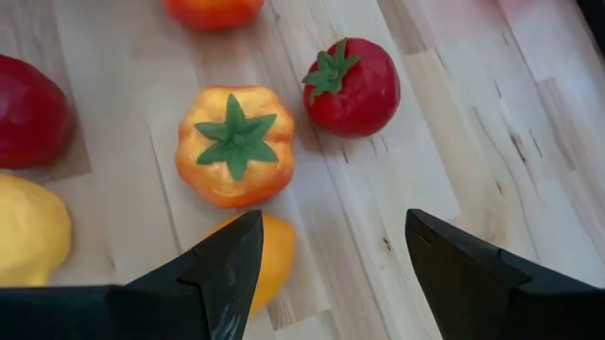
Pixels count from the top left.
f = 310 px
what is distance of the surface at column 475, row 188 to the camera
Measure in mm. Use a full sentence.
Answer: The camera is separated from the surface at column 475, row 188 by 266 mm.
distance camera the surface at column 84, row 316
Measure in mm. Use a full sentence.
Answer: Looking through the camera, the surface at column 84, row 316 is about 37 mm away.
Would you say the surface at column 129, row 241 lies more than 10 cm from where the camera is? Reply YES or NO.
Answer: YES
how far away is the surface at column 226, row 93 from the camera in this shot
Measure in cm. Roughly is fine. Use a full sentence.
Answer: In camera coordinates, the surface at column 226, row 93 has a depth of 18 cm.
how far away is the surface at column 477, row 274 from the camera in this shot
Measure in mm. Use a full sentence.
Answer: The surface at column 477, row 274 appears at a camera distance of 68 mm.
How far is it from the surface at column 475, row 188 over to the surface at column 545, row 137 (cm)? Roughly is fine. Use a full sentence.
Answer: Measured in 3D, the distance from the surface at column 475, row 188 to the surface at column 545, row 137 is 10 cm.
